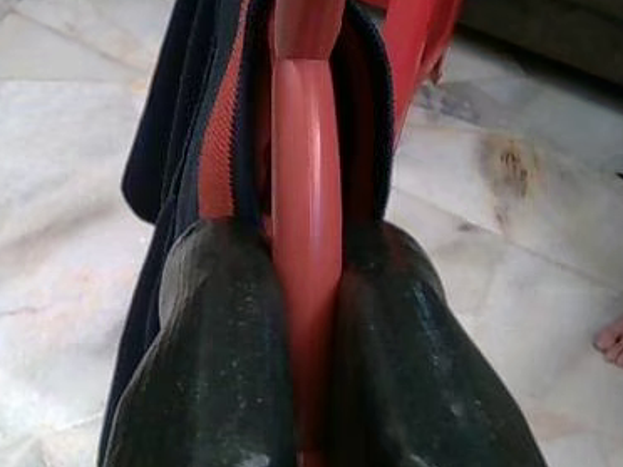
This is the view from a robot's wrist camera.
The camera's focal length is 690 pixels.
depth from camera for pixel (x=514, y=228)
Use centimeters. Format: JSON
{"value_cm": 121.6}
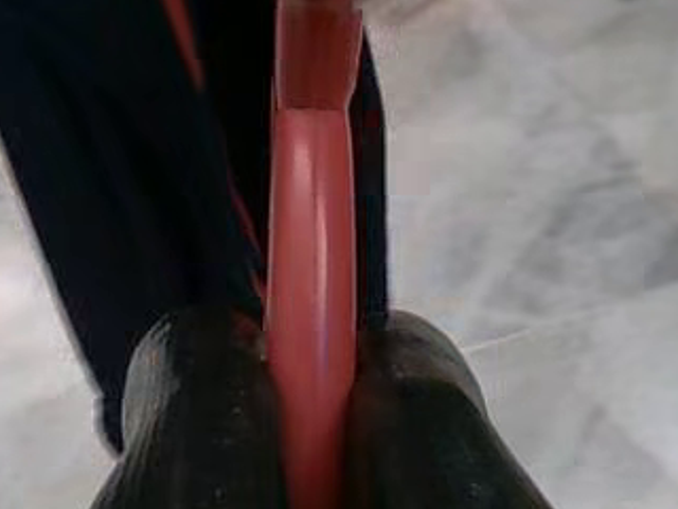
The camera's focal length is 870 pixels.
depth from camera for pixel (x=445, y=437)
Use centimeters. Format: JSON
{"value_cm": 6.7}
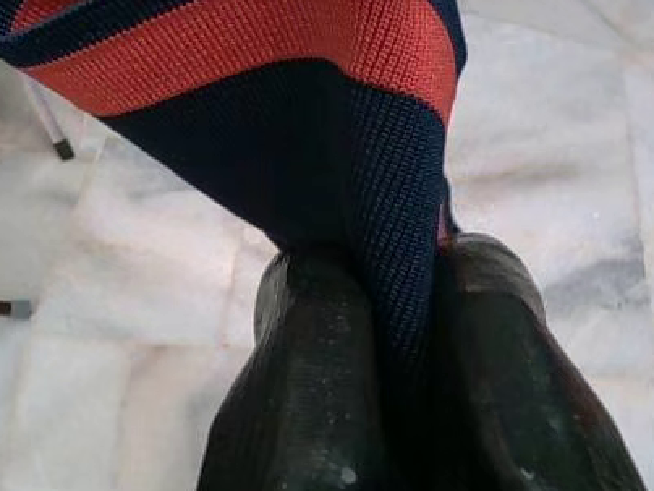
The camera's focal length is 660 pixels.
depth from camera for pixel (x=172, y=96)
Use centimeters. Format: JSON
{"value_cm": 8.7}
